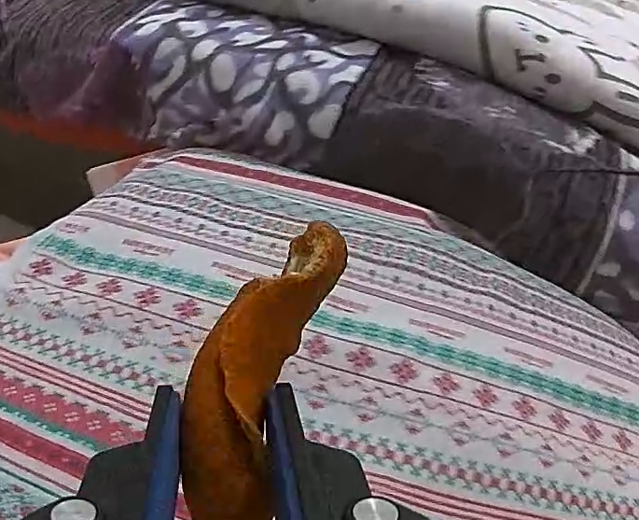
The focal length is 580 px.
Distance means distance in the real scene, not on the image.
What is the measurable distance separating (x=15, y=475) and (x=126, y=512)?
0.23 meters

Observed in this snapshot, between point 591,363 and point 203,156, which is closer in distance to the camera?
point 591,363

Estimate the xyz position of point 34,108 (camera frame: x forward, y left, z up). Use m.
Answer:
(0.594, 0.328, 0.180)

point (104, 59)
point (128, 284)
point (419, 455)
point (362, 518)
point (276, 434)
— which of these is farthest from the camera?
point (104, 59)

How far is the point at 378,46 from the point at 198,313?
352 millimetres

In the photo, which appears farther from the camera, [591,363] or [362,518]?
[591,363]

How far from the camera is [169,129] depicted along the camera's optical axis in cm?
55.3

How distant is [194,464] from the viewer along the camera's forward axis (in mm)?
106

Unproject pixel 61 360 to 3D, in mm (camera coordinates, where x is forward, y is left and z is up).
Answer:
(317, 154, -61)

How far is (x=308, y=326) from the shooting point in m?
0.36

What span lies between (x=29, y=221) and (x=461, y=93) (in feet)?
2.11

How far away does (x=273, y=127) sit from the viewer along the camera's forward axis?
52.2 cm

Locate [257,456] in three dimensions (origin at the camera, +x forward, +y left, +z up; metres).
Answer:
(0.106, 0.011, -0.038)

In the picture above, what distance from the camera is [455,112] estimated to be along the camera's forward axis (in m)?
0.49

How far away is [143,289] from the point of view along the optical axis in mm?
366

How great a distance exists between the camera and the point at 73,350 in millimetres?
325

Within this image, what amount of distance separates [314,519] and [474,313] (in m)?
0.35

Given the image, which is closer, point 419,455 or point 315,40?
point 419,455

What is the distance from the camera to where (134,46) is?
0.55 m

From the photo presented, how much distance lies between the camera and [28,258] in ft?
1.23

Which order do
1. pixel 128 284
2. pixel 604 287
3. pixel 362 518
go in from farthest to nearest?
pixel 604 287 > pixel 128 284 > pixel 362 518

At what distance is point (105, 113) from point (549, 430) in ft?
1.68

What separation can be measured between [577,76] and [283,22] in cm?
31.4
